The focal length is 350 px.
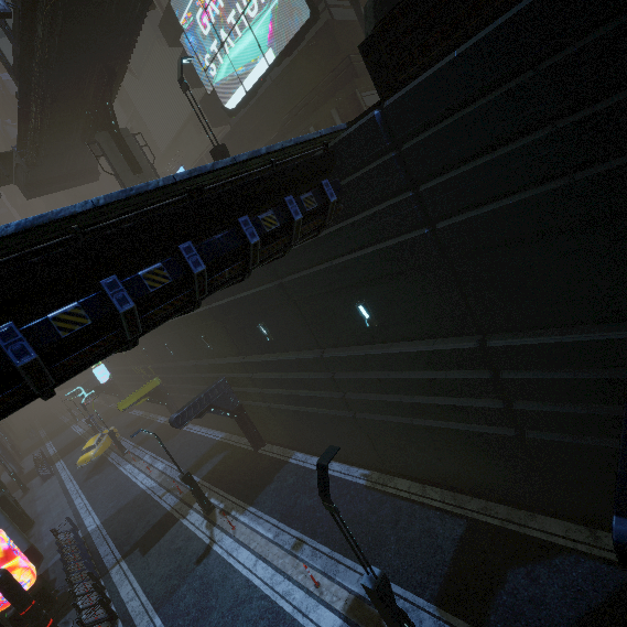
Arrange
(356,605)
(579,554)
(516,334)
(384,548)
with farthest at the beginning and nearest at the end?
(384,548)
(356,605)
(579,554)
(516,334)

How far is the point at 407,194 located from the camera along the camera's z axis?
26.4 feet

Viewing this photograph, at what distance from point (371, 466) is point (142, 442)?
24.7m

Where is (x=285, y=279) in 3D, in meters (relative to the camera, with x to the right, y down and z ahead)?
(-0.98, -1.22, 12.34)

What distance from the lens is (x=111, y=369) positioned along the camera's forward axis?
4057 centimetres

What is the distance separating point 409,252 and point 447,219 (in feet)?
4.08

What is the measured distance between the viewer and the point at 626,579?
853 centimetres

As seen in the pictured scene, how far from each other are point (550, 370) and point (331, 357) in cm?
670

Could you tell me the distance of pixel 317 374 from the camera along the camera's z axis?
14.3m

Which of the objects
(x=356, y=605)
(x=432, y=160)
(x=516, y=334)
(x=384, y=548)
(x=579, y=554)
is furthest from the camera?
(x=384, y=548)

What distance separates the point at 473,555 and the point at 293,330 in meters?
8.97

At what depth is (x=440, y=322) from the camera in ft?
31.2

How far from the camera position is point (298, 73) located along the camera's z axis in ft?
63.9

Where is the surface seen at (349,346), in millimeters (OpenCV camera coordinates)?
(1286, 1155, 12653)

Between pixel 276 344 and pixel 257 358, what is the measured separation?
1.96 m

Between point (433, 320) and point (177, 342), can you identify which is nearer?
point (433, 320)

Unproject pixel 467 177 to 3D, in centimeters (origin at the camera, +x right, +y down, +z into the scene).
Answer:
(308, -273, 705)

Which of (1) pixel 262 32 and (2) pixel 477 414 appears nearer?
(2) pixel 477 414

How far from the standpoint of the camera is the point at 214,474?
21.2m

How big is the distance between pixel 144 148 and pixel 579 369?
46618 millimetres

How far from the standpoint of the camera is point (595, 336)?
23.6 ft

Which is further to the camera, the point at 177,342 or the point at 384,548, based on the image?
the point at 177,342

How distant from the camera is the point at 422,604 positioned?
10020mm
